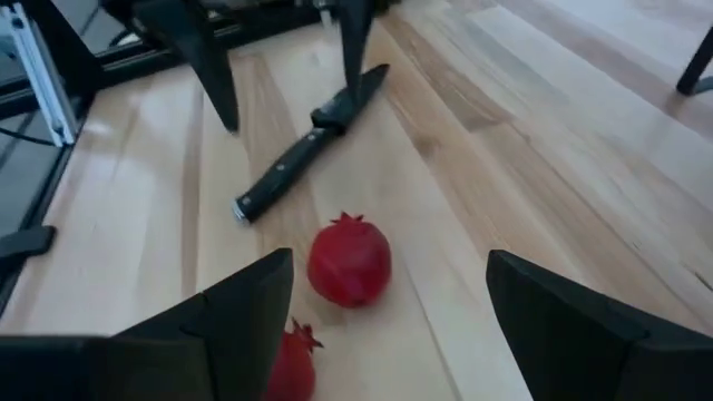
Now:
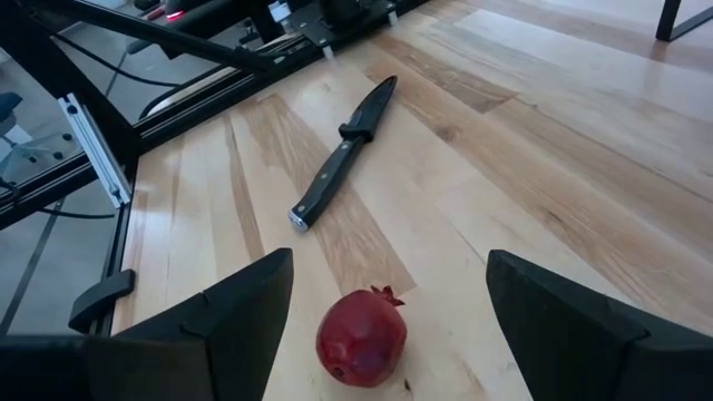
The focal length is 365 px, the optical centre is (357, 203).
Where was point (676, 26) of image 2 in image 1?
[703, 78]
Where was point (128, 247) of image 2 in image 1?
[56, 199]
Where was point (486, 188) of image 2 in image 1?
[449, 223]
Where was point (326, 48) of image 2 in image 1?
[325, 12]
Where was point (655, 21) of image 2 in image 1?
[680, 68]
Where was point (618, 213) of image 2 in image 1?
hidden
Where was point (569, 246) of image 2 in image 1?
hidden
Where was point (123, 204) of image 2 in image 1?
[65, 144]
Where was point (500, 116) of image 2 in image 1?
[488, 140]
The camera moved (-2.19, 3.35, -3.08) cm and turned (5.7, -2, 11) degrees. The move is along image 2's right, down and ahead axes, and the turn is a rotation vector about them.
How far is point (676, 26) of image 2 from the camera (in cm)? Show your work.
Same point in image 1: (703, 78)
Lens distortion: small
With the camera's turn undone = (703, 78) rotated by (-5.7, 2, -11) degrees = (687, 50)
Disparity in y = 50 − 26 = 24 px
Pixels from centre = 50 − 203 = -153 px
Depth = (focal length × move down − pixels from centre × move ahead) ÷ disparity = (365 × 3.35 − (-153) × (-3.08)) ÷ 24 = (1222.75 − 471.24) ÷ 24 = 751.51 ÷ 24 = 31.3 cm
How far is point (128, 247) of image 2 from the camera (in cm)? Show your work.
Same point in image 1: (56, 199)
Lens distortion: small
With the camera's turn undone = (56, 199) rotated by (-5.7, 2, -11) degrees = (82, 290)
Disparity in x = 82 − 128 = -46 px
Pixels from centre = 82 − 357 = -275 px
Depth = (focal length × move right − pixels from centre × move ahead) ÷ disparity = (365 × (-2.19) − (-275) × (-3.08)) ÷ (-46) = (-799.35 − 847) ÷ (-46) = -1646.35 ÷ (-46) = 35.8 cm
